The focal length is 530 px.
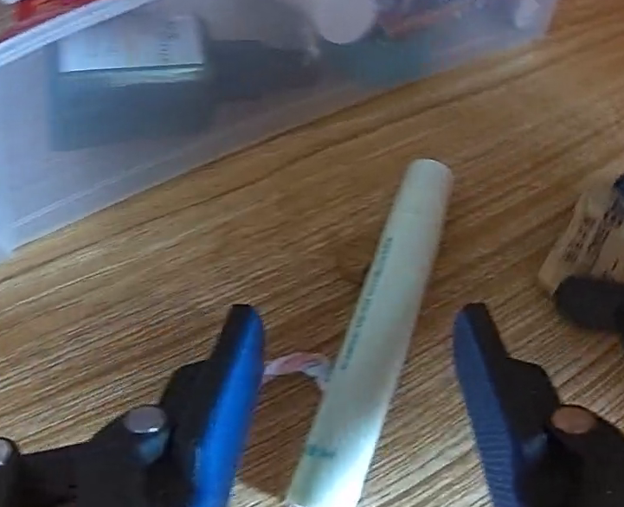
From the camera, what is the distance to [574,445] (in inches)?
2.72

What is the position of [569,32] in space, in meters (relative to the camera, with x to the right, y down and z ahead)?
(0.119, -0.100, 0.209)

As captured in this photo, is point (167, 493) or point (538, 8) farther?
point (538, 8)

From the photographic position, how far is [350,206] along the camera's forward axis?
0.168 m

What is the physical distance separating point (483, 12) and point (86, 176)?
0.150 meters

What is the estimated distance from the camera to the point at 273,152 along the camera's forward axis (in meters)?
0.180

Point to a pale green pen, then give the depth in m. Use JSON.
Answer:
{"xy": [375, 343], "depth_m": 0.127}

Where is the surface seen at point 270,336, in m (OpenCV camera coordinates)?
(-0.012, 0.023, 0.149)

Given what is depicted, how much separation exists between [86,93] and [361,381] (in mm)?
100

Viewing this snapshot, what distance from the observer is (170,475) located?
74 mm

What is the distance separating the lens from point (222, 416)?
8.7 cm

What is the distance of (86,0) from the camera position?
0.521 feet

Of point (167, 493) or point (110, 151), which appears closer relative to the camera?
point (167, 493)

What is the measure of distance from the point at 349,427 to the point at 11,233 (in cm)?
12.1

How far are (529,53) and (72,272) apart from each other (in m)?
0.198

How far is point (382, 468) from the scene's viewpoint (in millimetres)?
129

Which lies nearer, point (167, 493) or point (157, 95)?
point (167, 493)

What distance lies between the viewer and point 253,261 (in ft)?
0.526
